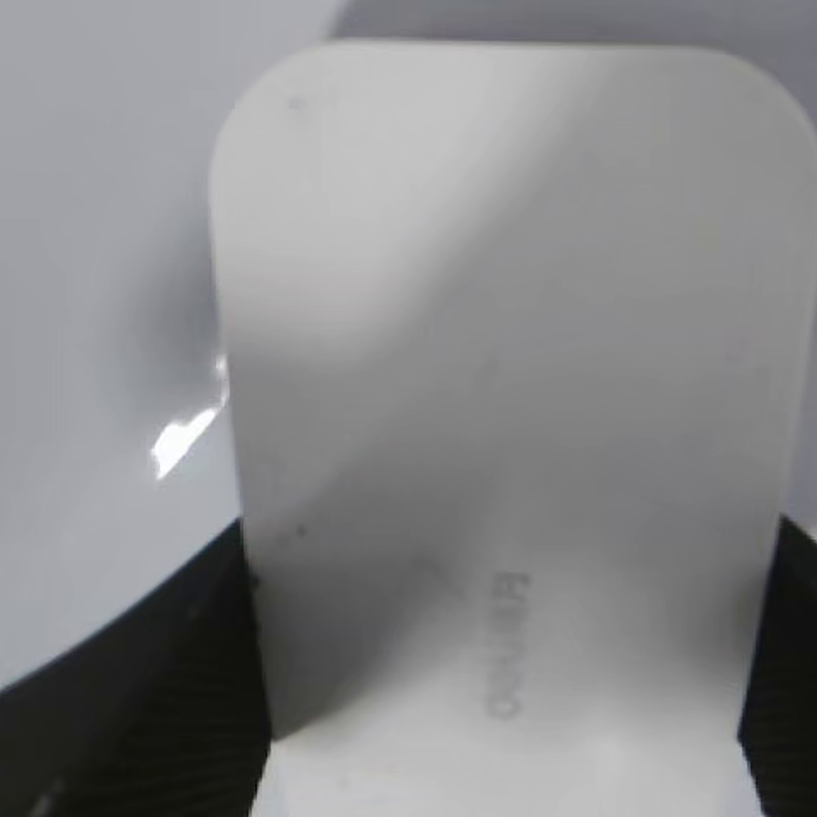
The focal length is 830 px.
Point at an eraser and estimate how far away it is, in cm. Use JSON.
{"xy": [518, 390], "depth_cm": 8.8}
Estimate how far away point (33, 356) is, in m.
0.138
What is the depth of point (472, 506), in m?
0.094
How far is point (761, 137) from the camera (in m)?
0.078
